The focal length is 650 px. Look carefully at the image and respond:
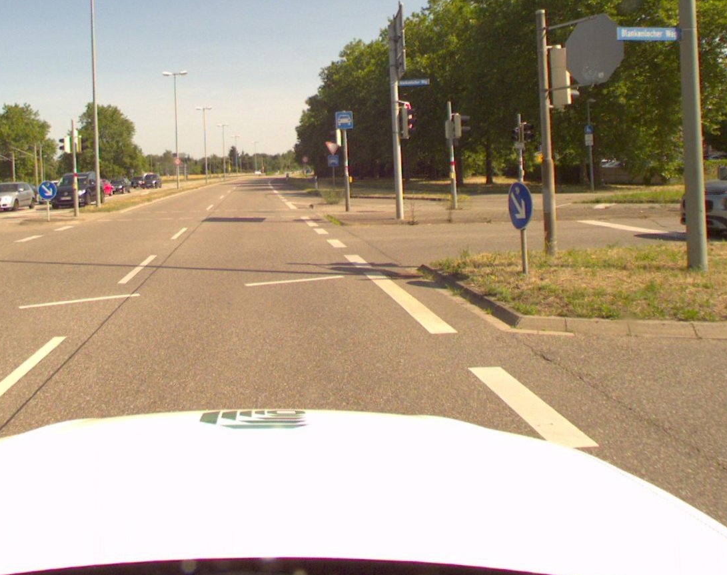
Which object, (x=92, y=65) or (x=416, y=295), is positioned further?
(x=92, y=65)

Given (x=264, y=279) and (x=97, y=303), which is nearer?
(x=97, y=303)

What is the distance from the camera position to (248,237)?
15027 mm

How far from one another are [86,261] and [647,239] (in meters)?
10.5

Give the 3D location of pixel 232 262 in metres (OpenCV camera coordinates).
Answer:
(-2.25, -0.40, 10.78)

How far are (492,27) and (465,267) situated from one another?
1115 inches

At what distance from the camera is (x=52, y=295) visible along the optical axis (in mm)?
7828

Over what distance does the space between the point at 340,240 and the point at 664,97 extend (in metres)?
25.4

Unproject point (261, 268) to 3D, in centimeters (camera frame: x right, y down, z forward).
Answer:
(-166, -29, 1015)

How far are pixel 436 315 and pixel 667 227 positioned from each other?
10763 millimetres

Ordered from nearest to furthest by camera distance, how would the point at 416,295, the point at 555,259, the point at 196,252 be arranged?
1. the point at 416,295
2. the point at 555,259
3. the point at 196,252

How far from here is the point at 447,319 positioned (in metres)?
6.95

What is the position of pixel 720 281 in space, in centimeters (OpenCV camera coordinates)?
(378, -15, 806)

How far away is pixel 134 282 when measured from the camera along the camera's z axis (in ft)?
28.5

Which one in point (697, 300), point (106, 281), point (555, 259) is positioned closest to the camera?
point (697, 300)

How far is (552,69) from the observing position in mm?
9580

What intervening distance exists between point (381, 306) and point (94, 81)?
74.8ft

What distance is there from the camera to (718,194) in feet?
43.6

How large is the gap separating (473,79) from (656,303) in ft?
110

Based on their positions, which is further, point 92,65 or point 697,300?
point 92,65

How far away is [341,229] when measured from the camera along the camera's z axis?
1657 cm

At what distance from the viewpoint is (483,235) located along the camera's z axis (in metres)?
14.9

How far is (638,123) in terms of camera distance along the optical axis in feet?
134
